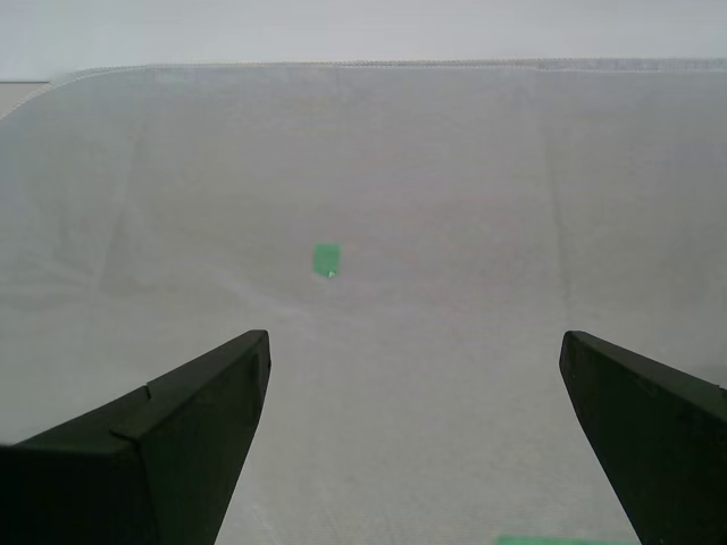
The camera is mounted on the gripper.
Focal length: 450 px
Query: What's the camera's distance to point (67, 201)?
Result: about 367 millimeters
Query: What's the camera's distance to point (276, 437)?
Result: about 284 millimeters
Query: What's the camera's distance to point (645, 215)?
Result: about 341 millimeters
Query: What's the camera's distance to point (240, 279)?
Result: about 331 millimeters
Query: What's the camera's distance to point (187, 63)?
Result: about 425 millimeters
